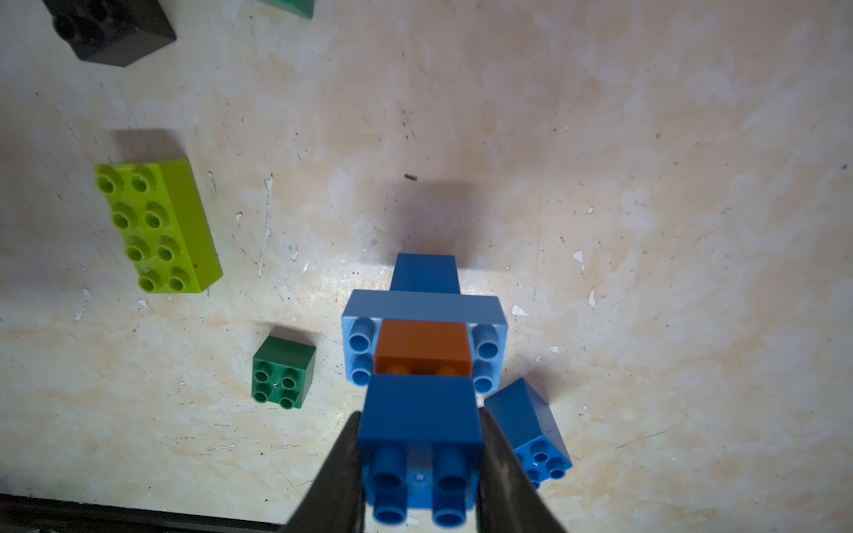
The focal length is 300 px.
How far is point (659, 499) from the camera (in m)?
0.234
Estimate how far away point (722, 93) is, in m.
0.130
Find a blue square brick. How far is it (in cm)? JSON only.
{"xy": [420, 415], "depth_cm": 7.9}
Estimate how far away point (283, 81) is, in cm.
13.7
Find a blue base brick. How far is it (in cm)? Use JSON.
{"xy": [424, 272], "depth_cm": 15.0}
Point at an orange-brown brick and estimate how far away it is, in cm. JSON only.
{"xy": [422, 343], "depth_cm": 10.2}
